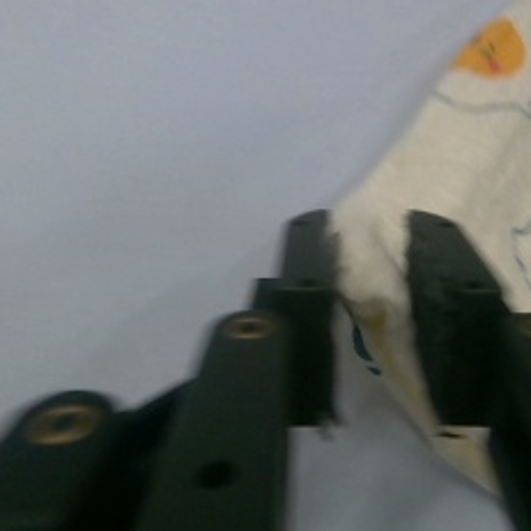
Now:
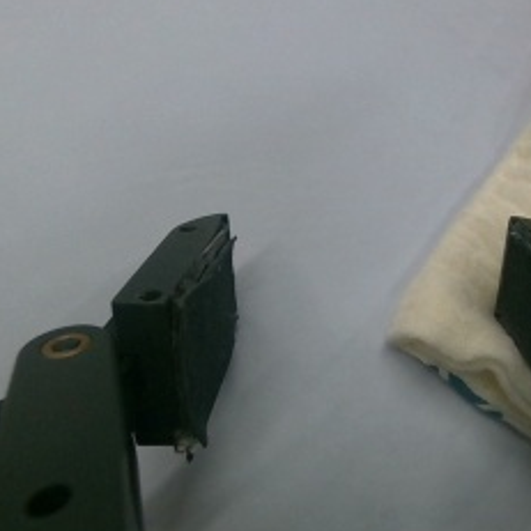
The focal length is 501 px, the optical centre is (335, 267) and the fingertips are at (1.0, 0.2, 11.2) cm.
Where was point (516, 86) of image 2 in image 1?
[386, 120]
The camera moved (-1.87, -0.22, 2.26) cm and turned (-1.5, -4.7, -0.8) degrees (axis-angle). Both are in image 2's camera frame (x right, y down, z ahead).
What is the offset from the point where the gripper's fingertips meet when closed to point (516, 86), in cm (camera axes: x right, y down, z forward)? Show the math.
Match in image 1: (386, 120)
Lens distortion: small
With the camera's turn undone = (386, 120) rotated by (1.5, 4.7, 0.8) degrees = (431, 105)
Shift in x = 431 - 516 = -85 px
Pixels from centre = 431 - 335 = 96 px
Depth = (focal length * move right - pixels from centre * move ahead) / shift = (501 * (-1.87) - 96 * 2.26) / (-85) = (-936.87 - 216.96) / (-85) = -1153.83 / (-85) = 13.6 cm
Right of the camera = (x - centre x) * depth / focal length = (516 - 335) * 13.6 / 501 = 4.9 cm
Down from the camera = (y - centre y) * depth / focal length = (86 - 267) * 13.6 / 501 = -4.9 cm
From the fingertips = (right, down, depth) - fingertips = (4.9, -4.9, 13.6) - (1.0, 0.2, 11.2) = (3.9, -5.1, 2.4) cm
Would the fingertips close on that exact spot? no
